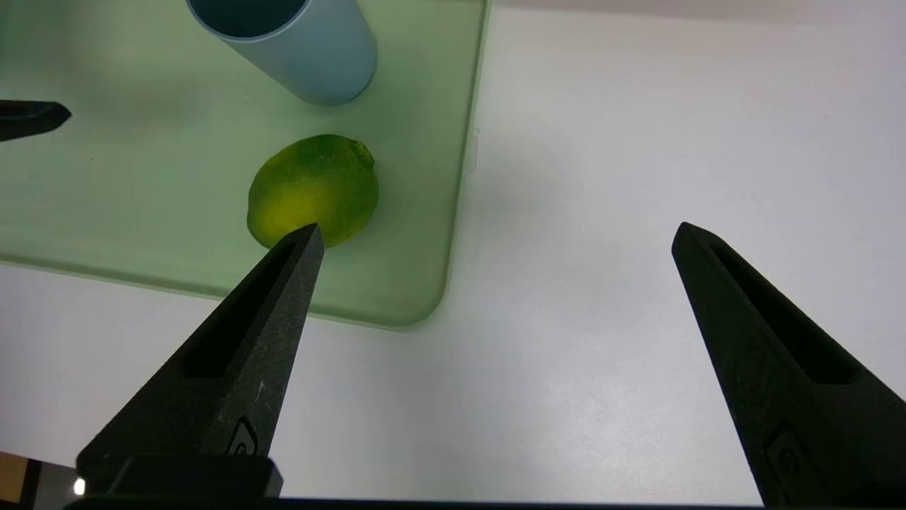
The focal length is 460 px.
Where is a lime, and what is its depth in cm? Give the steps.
Pixel: (315, 191)
Edges: (249, 190), (379, 190)
Apparent span = 379 - 249 = 130 px
True span ~ 7.6 cm
Distance = focal length * true span / apparent span = 460 * 7.6 / 130 = 26.9 cm
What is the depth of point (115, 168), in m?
0.342
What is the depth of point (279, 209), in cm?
26.2
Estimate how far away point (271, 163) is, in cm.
27.0
